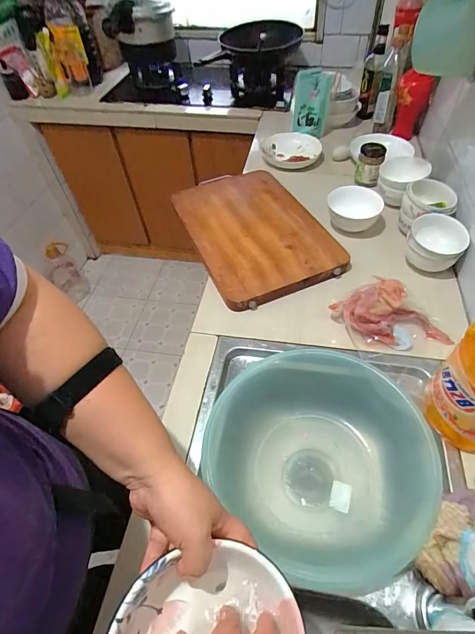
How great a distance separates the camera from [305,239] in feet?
2.531

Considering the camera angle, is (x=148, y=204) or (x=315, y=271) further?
(x=148, y=204)

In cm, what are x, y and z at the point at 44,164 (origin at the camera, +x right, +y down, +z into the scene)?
(-78.0, -61.7, 148.7)

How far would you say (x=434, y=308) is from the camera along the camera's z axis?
71.4 centimetres

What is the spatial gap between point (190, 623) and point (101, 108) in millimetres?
1485

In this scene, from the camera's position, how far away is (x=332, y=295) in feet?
2.309

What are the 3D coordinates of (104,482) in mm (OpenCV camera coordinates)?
(-188, 236, 503)

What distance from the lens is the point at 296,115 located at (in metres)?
1.059

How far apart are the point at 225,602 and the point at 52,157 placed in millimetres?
1637

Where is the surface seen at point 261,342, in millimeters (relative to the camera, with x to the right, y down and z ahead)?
(45, 48, 640)

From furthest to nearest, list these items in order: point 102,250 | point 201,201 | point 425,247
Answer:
point 102,250
point 201,201
point 425,247

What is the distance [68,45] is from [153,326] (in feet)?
3.401

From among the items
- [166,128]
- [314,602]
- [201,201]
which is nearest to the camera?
[314,602]

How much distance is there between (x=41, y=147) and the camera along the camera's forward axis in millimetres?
1441

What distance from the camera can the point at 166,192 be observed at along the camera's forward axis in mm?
1565

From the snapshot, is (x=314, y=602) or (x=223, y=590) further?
(x=314, y=602)

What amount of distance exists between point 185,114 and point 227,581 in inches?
54.27

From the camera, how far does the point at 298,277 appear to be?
0.692 meters

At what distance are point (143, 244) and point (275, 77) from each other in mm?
940

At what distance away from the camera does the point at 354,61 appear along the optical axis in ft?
5.501

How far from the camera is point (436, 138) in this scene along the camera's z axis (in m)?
1.022

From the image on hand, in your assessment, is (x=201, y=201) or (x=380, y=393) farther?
(x=201, y=201)

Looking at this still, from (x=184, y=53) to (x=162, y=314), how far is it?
3.605 ft
